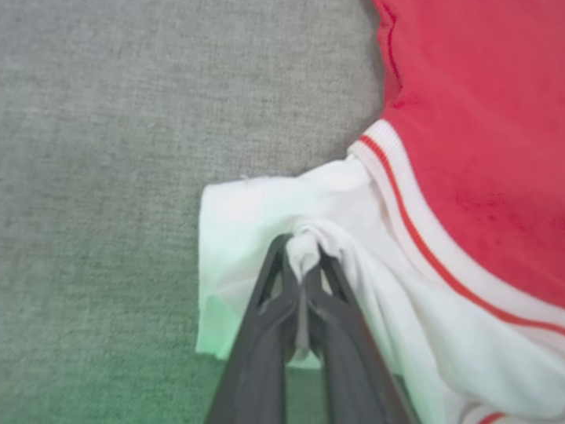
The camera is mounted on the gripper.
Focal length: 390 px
Query: Quick one: depth of the point at (98,217), in centimeters? Digits only.
Result: 11.3
Query: is the point at (460,279) further away than 30 centimeters from cam
Result: No.
Query: What is the distance between the camera and the point at (78,190), in centimeters? Digits only.
Result: 11.4
Query: Tell me how far it is between the point at (530,306) and the point at (512,207). In centimeters, please. Digits only.
Result: 3.3
Query: Need depth of the point at (530,306) from the camera. In centimeters, please. Digits only.
Result: 11.8
Query: How far back from the lens is the point at (176,422), in centimeters? Digits only.
Result: 10.4
